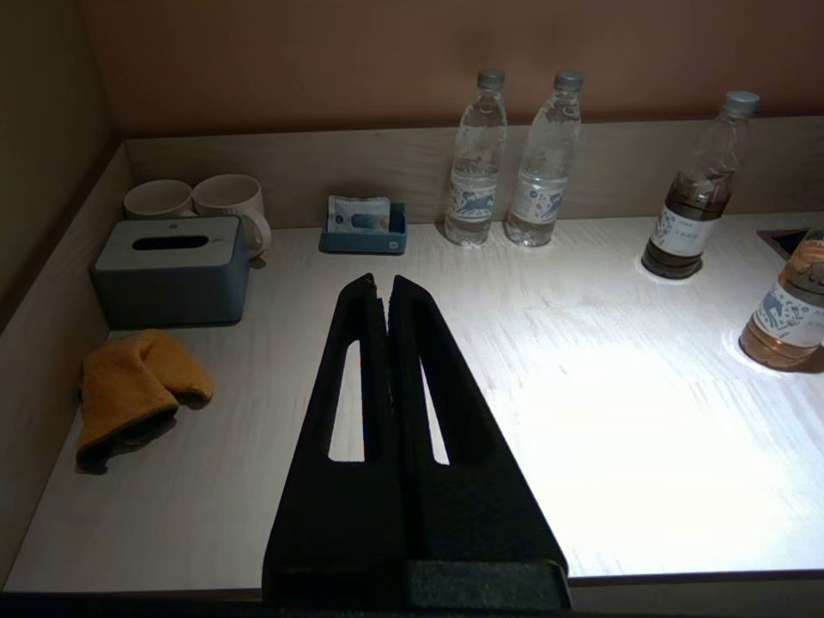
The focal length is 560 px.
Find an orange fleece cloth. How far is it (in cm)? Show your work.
Pixel: (142, 370)
Edge pixels: (83, 421), (187, 351)
Apparent size = √((187 - 83)² + (421 - 351)²) = 125 px
Actual size ≈ 12.5 cm
Distance = focal length × actual size / apparent size = 560 × 12.5 / 125 = 56.0 cm
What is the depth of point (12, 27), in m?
0.506
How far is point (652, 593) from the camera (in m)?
0.465
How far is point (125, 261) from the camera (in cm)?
63.6
